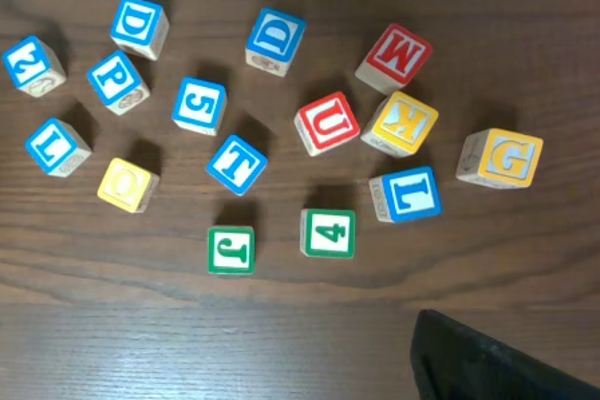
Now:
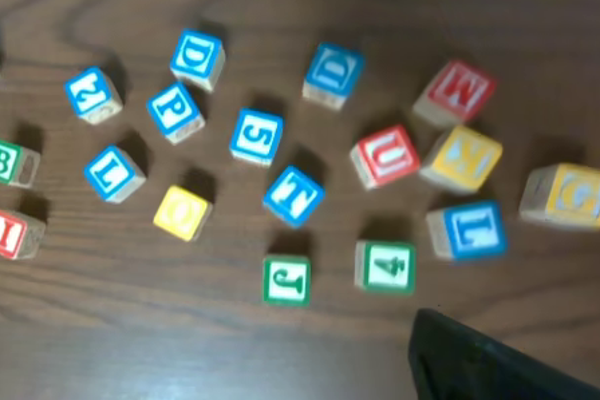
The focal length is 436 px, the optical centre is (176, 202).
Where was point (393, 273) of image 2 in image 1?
[334, 239]
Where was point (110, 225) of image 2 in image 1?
[56, 200]
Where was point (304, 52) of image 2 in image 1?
[247, 18]
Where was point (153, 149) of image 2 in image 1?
[98, 120]
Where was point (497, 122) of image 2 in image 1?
[435, 86]
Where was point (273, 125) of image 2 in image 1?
[215, 93]
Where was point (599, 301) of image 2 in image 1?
[526, 258]
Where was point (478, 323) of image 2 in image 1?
[417, 284]
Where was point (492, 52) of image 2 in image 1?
[431, 16]
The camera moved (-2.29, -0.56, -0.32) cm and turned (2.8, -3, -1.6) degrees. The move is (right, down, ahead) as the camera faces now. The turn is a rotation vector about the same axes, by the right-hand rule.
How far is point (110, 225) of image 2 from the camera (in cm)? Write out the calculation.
Same point in image 1: (56, 200)
Lens distortion: small
Corrected for the turn = (56, 200) rotated by (-2.8, 3, 1.6) degrees = (80, 218)
Disparity in x = 80 − 110 = -30 px
Pixels from centre = 80 − 176 = -96 px
Depth = (focal length × move right − pixels from centre × move ahead) ÷ disparity = (436 × (-2.29) − (-96) × (-0.32)) ÷ (-30) = (-998.44 − 30.72) ÷ (-30) = -1029.16 ÷ (-30) = 34.3 cm
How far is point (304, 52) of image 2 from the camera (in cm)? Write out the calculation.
Same point in image 1: (247, 18)
Lens distortion: small
Corrected for the turn = (247, 18) rotated by (-2.8, 3, 1.6) degrees = (274, 43)
Disparity in x = 274 − 304 = -30 px
Pixels from centre = 274 − 176 = 98 px
Depth = (focal length × move right − pixels from centre × move ahead) ÷ disparity = (436 × (-2.29) − 98 × (-0.32)) ÷ (-30) = (-998.44 − (-31.36)) ÷ (-30) = -967.08 ÷ (-30) = 32.2 cm
